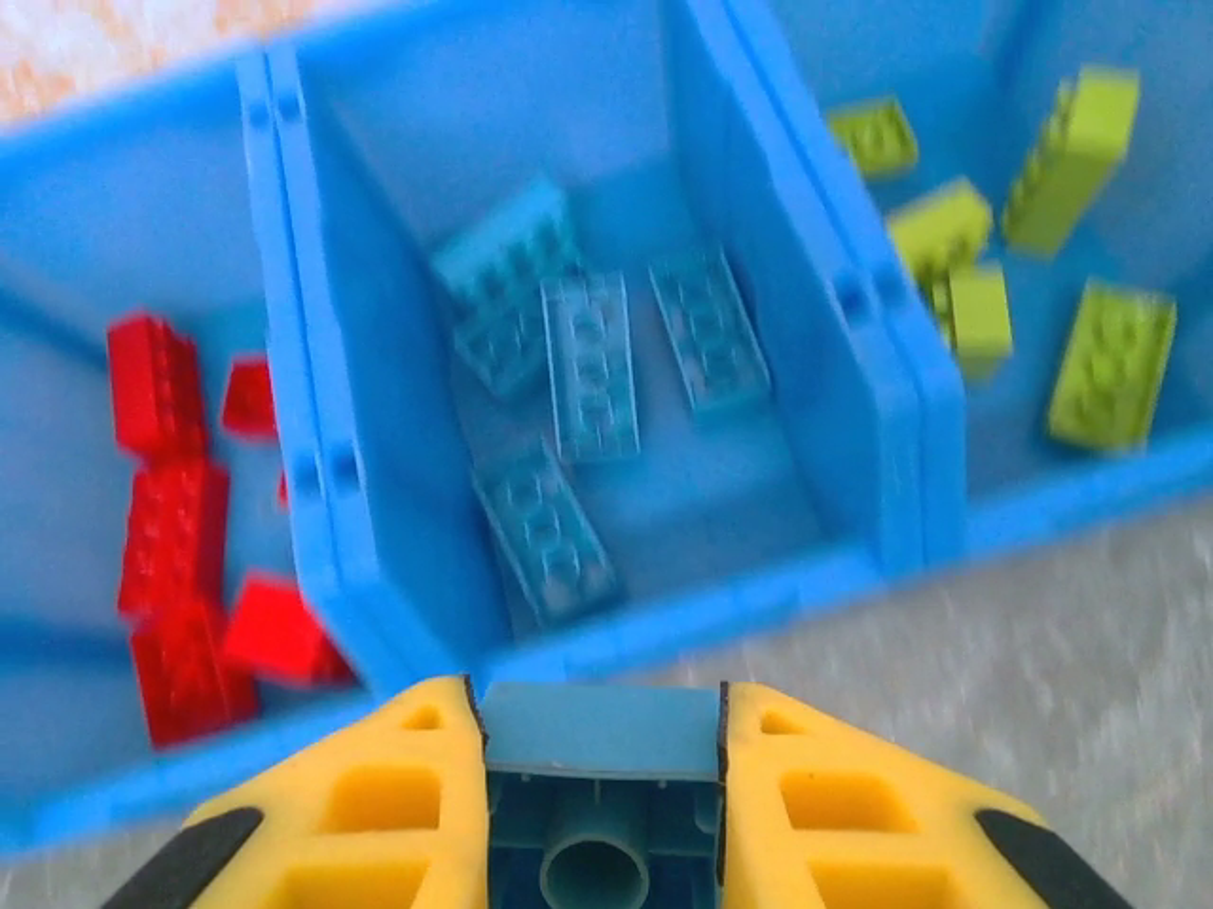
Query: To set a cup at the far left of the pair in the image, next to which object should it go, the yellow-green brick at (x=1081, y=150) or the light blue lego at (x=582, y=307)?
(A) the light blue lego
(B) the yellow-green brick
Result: A
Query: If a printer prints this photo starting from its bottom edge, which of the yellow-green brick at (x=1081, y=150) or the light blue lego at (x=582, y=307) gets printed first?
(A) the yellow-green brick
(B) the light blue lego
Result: B
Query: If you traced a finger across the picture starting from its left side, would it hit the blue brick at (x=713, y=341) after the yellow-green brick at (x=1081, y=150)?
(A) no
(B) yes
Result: A
